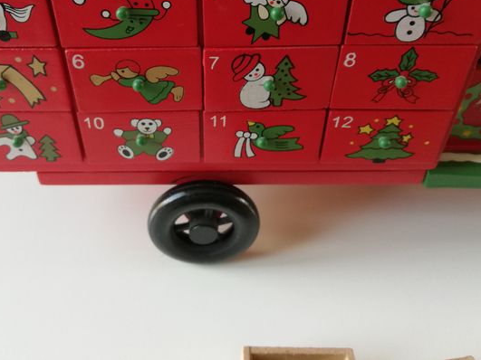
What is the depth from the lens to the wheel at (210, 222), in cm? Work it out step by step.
Opposite edges: (147, 222), (259, 222)
Physical size parallel to the image plane: about 6.3 cm
Size in pixels = 259 - 147 = 112 px
Focal length: about 480 px
Depth = focal length * physical size / size in pixels = 480 * 6.3 / 112 = 27.0 cm
